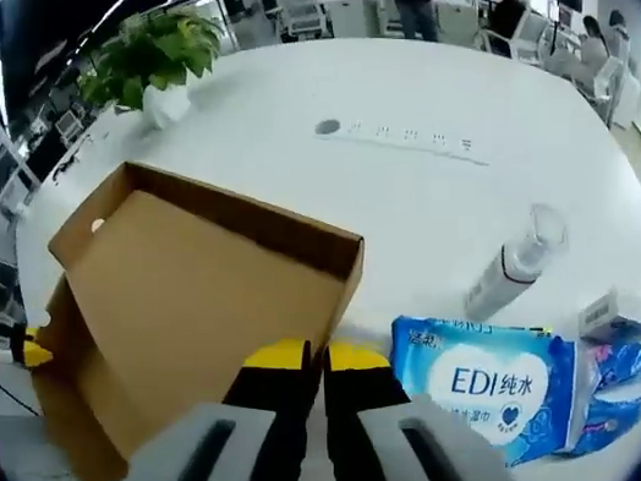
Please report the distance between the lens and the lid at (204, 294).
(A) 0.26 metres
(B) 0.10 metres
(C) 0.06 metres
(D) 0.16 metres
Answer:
D
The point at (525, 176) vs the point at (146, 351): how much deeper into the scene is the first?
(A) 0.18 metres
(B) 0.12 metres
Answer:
B
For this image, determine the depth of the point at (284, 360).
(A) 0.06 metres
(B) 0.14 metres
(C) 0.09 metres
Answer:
C
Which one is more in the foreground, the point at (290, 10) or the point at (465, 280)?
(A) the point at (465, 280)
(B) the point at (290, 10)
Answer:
A
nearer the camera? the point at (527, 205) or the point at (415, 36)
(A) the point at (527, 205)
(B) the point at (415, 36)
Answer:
A
